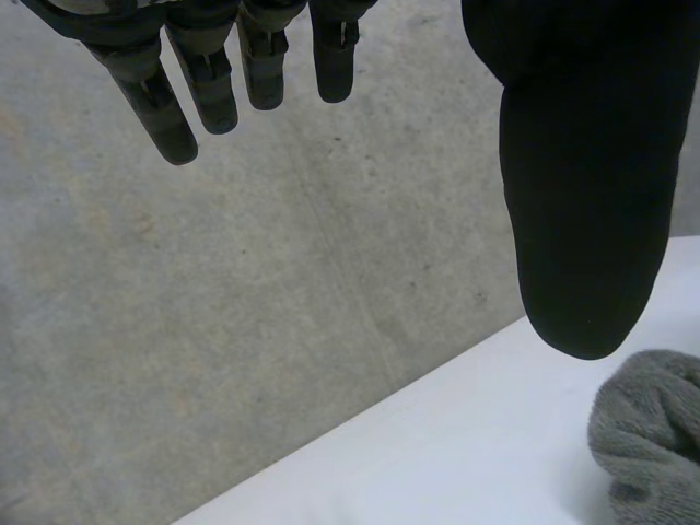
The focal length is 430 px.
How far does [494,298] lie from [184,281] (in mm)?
536

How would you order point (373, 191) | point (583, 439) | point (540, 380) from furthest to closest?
point (373, 191) > point (540, 380) > point (583, 439)

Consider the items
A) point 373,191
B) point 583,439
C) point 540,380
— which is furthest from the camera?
point 373,191

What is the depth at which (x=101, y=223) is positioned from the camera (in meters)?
0.598

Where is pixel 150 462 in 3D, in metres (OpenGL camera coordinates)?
(-0.289, -0.283, -0.614)

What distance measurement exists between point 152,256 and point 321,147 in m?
0.308

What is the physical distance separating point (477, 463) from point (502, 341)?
0.306 metres

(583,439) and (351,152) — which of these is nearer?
(583,439)

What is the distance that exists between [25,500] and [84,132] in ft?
1.652

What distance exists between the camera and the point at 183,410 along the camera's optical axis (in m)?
0.628

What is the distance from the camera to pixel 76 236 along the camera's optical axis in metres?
0.588

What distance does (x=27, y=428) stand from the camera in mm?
571

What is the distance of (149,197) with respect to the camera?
0.617m

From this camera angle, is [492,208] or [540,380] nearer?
[540,380]

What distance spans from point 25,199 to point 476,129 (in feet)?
2.351

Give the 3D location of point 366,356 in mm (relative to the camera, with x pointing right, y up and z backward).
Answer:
(26, -150, -715)

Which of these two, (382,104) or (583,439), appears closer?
(583,439)

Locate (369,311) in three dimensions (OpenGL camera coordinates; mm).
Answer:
(30, -75, -717)

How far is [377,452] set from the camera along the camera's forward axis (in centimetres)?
57.5

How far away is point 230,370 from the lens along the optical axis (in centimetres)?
64.9

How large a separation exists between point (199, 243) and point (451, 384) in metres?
0.441

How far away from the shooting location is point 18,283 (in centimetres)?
56.8

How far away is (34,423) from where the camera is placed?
0.573 m
